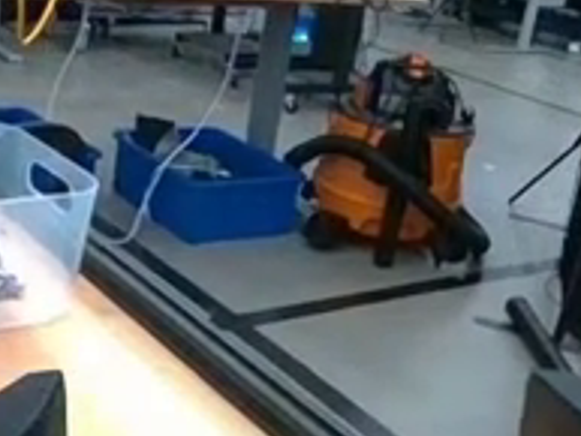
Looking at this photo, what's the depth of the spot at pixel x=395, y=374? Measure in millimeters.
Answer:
2329 millimeters
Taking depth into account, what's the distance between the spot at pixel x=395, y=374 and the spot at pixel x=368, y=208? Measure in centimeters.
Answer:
72 centimeters
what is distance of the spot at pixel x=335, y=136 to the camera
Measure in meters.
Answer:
2.94 meters
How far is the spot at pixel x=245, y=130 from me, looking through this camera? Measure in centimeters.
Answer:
345 centimeters
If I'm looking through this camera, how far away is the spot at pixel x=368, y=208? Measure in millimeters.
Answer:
2928 millimeters
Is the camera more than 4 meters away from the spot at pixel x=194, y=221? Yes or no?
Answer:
no
